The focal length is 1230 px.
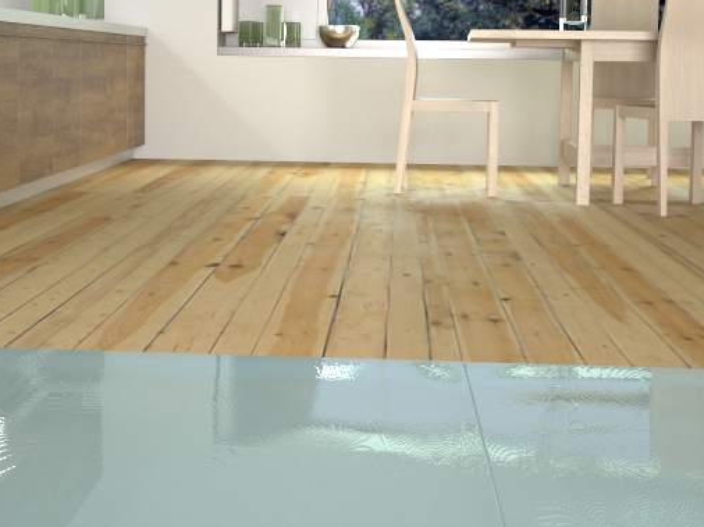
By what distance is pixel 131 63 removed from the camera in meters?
7.02

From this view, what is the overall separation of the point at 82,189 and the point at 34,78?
0.73 metres

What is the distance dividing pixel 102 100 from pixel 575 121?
284 cm

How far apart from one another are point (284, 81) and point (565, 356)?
5.02 meters

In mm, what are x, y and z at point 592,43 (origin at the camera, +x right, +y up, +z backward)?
(1036, 949, -5305)

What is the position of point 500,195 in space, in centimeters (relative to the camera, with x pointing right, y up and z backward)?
(69, 32, -577)

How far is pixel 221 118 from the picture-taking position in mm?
7453

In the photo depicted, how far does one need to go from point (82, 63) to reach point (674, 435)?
14.5ft

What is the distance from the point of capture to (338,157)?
747 cm

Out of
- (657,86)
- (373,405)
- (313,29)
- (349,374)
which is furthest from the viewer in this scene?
(313,29)

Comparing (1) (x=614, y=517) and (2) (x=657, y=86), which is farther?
(2) (x=657, y=86)

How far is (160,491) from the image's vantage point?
1.77 m

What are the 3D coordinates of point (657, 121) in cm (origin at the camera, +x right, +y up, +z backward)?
(125, 58, -508)

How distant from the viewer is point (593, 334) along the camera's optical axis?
285 centimetres

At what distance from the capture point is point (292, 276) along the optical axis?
3.52 meters

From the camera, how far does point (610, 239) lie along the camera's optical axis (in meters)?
4.37

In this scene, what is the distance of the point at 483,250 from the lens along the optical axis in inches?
160

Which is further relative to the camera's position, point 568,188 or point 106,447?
point 568,188

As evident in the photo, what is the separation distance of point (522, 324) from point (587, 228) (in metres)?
1.80

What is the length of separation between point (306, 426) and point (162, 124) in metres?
5.60

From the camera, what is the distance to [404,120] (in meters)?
5.70

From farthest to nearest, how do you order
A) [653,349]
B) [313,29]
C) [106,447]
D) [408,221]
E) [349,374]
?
[313,29] → [408,221] → [653,349] → [349,374] → [106,447]

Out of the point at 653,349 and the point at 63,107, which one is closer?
the point at 653,349
